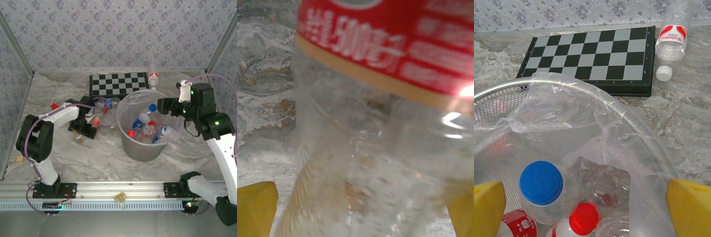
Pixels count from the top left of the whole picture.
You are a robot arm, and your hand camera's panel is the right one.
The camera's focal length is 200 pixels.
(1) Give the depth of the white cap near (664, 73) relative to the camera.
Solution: 416 millimeters, roughly.
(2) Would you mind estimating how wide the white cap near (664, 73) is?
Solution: I'd put it at 32 millimeters.
